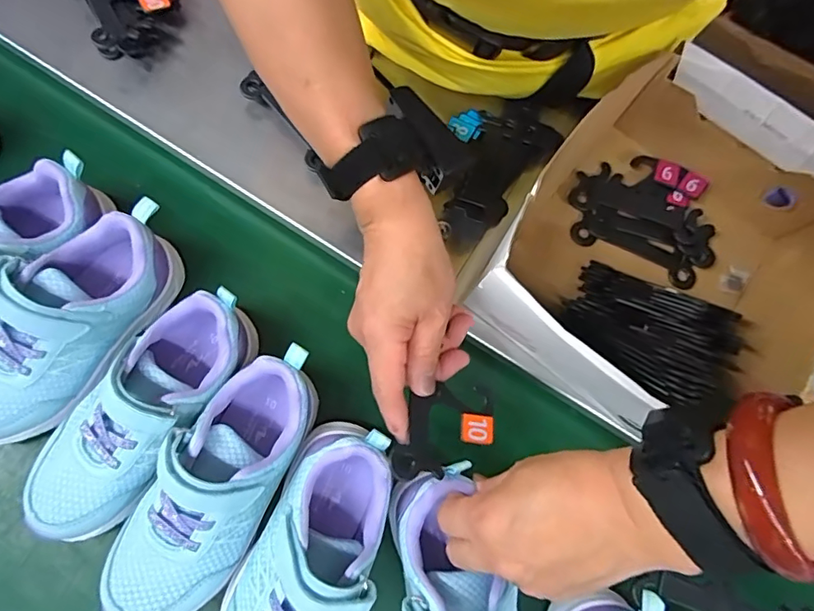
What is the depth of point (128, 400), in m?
0.301
